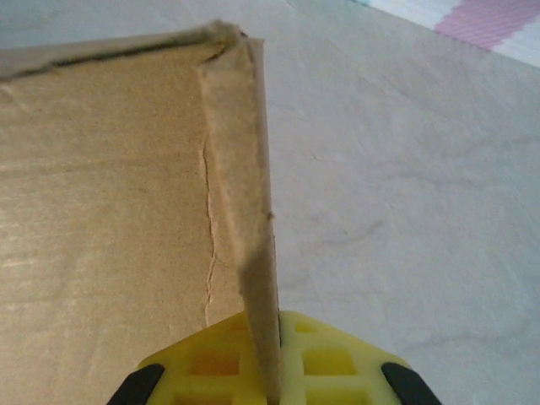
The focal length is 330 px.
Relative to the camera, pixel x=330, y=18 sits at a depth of 35.7 cm.
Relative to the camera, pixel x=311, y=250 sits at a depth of 30.9 cm.
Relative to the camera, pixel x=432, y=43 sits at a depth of 39.3 cm.
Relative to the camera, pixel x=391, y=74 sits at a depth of 36.8 cm.
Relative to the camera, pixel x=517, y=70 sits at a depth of 42.6 cm.
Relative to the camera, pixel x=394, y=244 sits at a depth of 33.4 cm.
